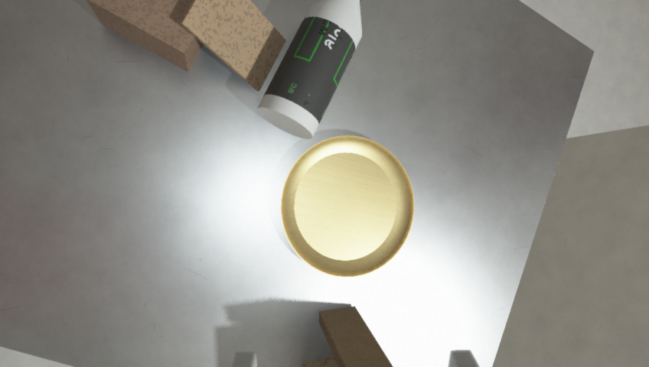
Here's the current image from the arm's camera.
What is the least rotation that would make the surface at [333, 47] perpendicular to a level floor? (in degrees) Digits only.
78

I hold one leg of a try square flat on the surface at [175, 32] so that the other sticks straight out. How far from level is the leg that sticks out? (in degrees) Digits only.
90

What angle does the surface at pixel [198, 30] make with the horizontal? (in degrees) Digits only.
38

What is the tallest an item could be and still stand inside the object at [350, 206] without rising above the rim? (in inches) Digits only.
0.5

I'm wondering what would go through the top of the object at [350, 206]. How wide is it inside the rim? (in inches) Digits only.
6.3

